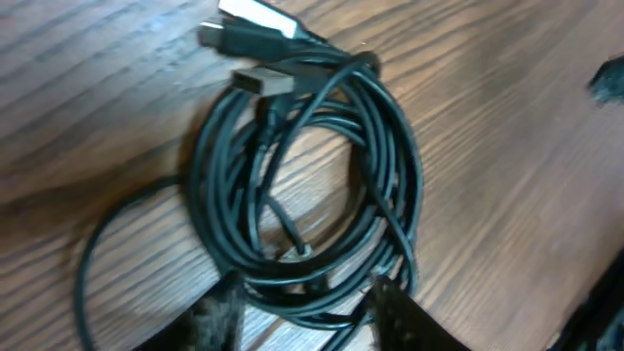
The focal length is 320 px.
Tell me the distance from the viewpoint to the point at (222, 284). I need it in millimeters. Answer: The depth is 82 millimeters.
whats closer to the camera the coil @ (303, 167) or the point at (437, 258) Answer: I'd say the coil @ (303, 167).
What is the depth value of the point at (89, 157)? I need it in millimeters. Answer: Roughly 106 millimeters from the viewpoint.
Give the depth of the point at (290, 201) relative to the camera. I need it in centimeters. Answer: Looks like 14.5 centimeters.
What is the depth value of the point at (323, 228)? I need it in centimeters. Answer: Estimated at 15.7 centimeters.
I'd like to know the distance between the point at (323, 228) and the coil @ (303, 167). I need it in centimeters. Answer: roughly 3.4 centimeters
